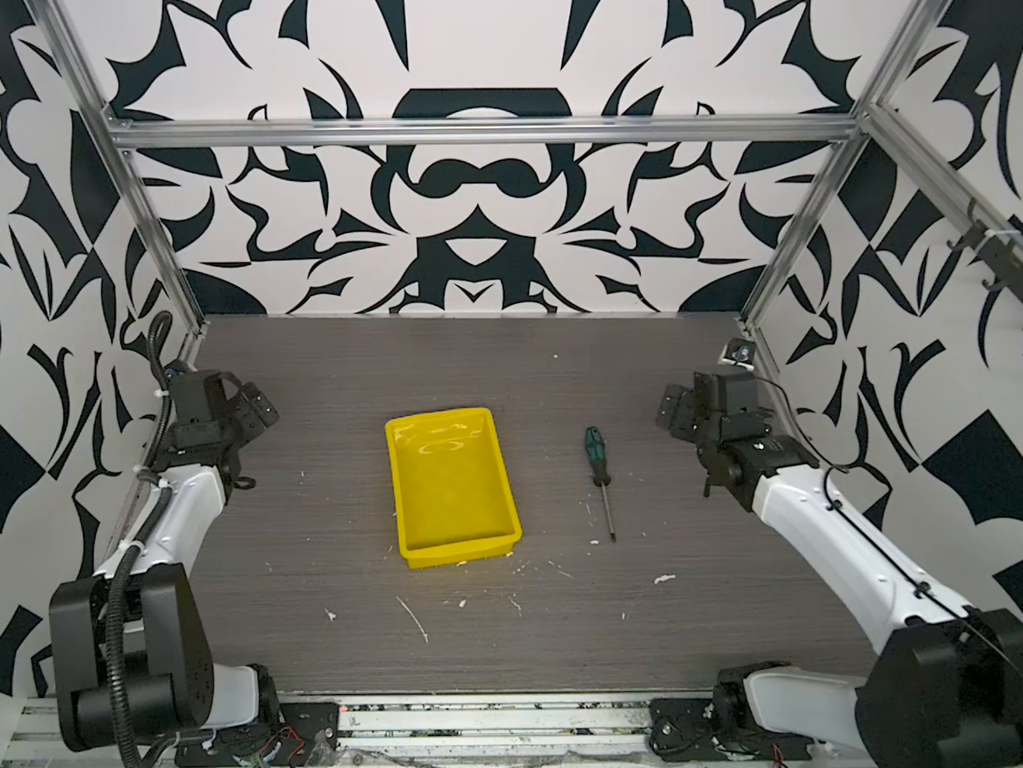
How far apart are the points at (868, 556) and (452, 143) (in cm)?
81.3
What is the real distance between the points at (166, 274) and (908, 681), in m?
1.248
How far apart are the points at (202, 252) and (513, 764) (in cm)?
101.4
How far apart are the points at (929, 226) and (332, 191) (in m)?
0.924
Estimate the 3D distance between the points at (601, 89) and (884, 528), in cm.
81.3
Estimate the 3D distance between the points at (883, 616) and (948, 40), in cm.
81.2
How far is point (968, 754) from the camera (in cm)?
41.6
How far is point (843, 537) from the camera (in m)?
0.502
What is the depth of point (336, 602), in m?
0.867
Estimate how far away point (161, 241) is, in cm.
111.1
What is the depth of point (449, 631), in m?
0.842
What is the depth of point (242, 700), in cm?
62.8
